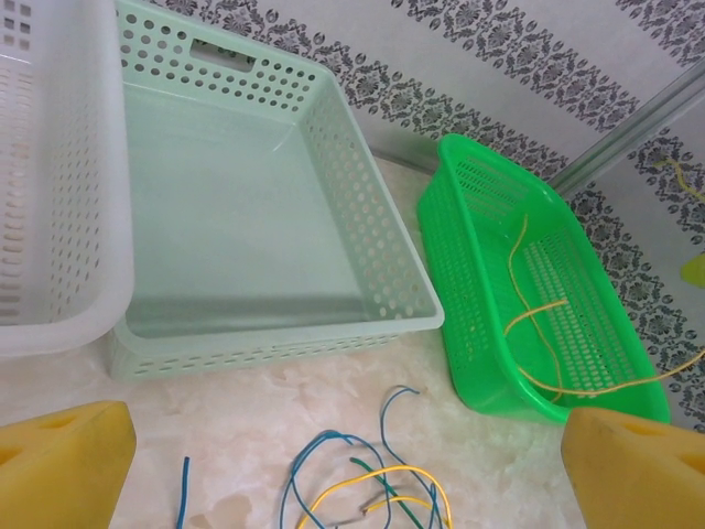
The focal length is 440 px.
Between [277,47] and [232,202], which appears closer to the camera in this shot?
[232,202]

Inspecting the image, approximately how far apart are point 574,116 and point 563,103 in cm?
4.3

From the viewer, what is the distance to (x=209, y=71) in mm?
452

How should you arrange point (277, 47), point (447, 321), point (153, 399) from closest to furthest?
point (153, 399), point (447, 321), point (277, 47)

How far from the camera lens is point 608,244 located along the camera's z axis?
742mm

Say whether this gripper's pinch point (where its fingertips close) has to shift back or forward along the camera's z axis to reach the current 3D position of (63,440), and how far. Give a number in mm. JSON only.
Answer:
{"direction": "back", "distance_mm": 20}

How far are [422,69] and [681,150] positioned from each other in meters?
0.443

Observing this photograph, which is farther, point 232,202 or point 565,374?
point 565,374

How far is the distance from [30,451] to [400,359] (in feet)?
1.247

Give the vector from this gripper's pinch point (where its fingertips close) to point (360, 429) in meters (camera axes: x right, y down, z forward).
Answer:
(0.012, 0.101, 0.269)

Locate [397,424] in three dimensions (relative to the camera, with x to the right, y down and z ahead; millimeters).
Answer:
(46, 139, 385)

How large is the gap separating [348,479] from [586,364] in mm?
366

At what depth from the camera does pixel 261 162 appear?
1.558 feet

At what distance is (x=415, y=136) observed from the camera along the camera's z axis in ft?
2.171

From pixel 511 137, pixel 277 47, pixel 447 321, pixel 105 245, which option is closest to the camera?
pixel 105 245

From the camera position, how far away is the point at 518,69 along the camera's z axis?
59.7 cm

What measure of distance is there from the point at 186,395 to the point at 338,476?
0.130 metres

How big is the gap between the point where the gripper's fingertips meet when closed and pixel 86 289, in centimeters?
18.8

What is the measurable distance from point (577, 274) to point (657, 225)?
0.217 m

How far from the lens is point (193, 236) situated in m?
0.375

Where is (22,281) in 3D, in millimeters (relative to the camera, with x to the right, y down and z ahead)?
(-211, 9, 280)

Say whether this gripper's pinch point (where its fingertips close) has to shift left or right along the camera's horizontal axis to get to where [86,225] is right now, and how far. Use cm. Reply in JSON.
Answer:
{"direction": "left", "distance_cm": 14.7}

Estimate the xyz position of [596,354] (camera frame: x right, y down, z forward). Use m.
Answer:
(0.312, 0.107, 0.533)

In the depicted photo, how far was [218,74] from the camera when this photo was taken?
0.457 metres

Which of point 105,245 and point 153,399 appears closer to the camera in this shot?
point 105,245

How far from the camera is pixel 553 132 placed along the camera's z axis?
715 mm

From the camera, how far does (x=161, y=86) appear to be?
444mm
